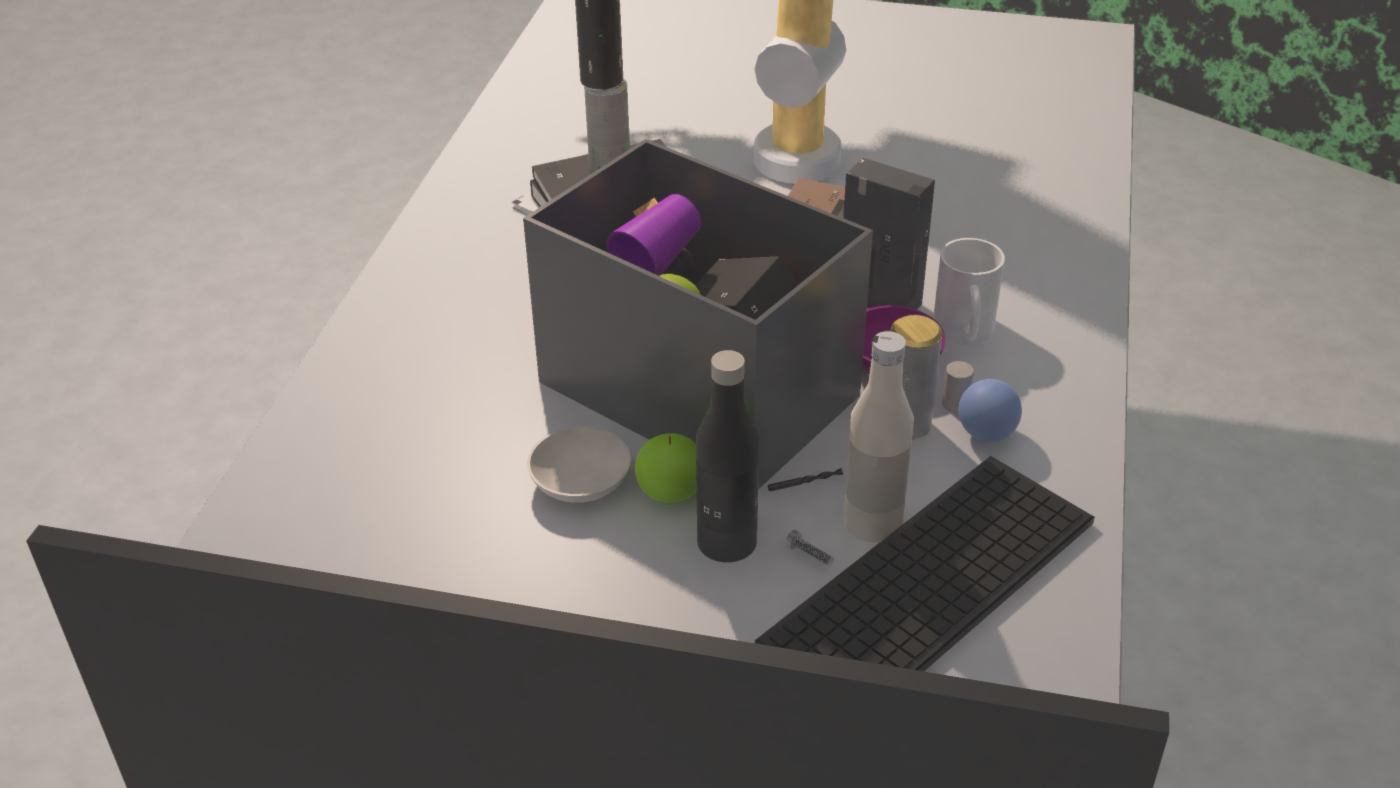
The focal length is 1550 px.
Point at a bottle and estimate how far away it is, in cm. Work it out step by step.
Pixel: (727, 466)
Endpoints: (696, 456), (758, 456)
Span in the image = 758 − 696 = 62 px
Actual span ≈ 5.8 cm
Depth = focal length × actual span / span in the image = 1550 × 5.8 / 62 = 145.0 cm
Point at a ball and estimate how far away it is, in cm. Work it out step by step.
Pixel: (990, 410)
Endpoints: (958, 410), (1021, 410)
Span in the image = 1021 − 958 = 63 px
Actual span ≈ 6.5 cm
Depth = focal length × actual span / span in the image = 1550 × 6.5 / 63 = 159.9 cm
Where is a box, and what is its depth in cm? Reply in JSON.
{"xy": [894, 229], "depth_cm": 175.5}
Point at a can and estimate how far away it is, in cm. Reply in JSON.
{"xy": [606, 125], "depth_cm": 190.3}
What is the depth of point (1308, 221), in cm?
353.8
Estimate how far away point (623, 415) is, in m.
1.673
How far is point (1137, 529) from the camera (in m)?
2.783
